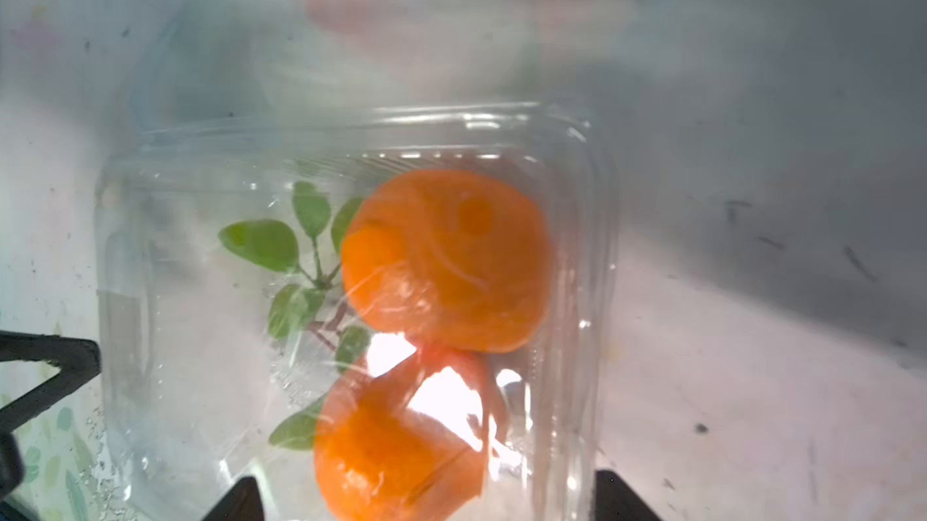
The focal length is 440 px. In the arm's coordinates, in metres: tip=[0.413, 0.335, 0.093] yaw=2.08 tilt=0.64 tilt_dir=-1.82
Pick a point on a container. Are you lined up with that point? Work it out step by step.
Container: pixel (222, 358)
Where the gripper would land if it went straight down: (516, 379)
Offset right in the picture ≈ -0.162 m
Offset up in the picture ≈ -0.017 m (measured parallel to the ground, though from here the point appears above the landing spot)
Picture right, in the arm's axes = (cos(yaw), sin(yaw)) = (cos(2.08), sin(2.08)) = (-0.487, 0.873)
Picture up, in the arm's axes = (-sin(yaw), cos(yaw)) = (-0.873, -0.487)
Move = offset right × picture right + offset up × picture up = -0.162 × (-0.487, 0.873) + (-0.017) × (-0.873, -0.487) = (0.094, -0.133) m
Target = tip + move = (0.413, 0.335) + (0.094, -0.133) = (0.507, 0.202) m
Length of the move = √(0.094² + (-0.133)²) = 0.163 m
Lined up (within 0.02 m)? 0.163 ≥ 0.02, so no
